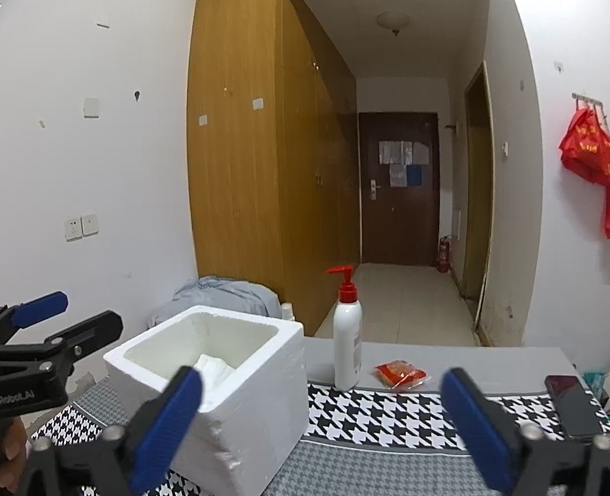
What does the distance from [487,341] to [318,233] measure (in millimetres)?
1426

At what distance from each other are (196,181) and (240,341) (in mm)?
1487

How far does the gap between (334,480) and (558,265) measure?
4.434 ft

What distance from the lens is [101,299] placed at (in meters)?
1.093

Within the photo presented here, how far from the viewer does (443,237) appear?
11.759 ft

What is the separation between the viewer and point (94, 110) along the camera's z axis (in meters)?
0.983

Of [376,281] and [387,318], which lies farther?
[376,281]

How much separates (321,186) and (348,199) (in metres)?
1.046

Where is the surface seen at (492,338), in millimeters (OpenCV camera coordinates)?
(1205, 551, 1575)

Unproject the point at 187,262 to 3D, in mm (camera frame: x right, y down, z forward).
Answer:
(-701, 70, 1683)

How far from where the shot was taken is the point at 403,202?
3.692 metres

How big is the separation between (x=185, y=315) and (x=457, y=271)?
10.435ft

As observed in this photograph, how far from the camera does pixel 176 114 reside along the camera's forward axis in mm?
1498

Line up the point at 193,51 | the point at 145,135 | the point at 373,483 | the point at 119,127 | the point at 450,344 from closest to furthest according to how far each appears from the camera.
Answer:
the point at 373,483
the point at 119,127
the point at 145,135
the point at 193,51
the point at 450,344

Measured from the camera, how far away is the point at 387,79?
3.417 meters

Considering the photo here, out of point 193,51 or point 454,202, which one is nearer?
point 193,51

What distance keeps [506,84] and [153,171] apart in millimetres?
2016

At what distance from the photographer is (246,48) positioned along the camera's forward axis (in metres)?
1.381

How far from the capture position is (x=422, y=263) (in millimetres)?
3750

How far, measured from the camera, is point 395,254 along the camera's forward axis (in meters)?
3.850

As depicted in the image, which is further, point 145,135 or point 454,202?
point 454,202

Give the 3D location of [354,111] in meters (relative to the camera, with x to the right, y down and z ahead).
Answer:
(0.603, -1.752, 3.474)

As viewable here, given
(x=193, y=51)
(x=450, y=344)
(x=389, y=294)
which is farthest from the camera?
(x=389, y=294)
